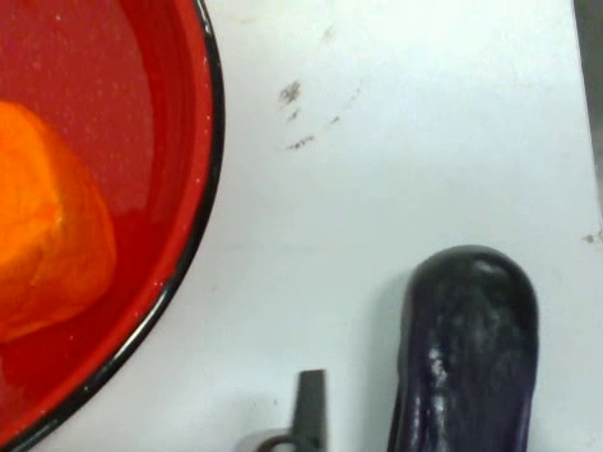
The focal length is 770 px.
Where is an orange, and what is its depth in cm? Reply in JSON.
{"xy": [15, 223], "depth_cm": 19.8}
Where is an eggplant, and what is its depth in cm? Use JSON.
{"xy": [468, 369], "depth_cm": 21.6}
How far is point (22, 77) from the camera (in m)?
0.261
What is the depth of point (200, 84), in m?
0.228
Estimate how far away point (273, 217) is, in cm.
25.6
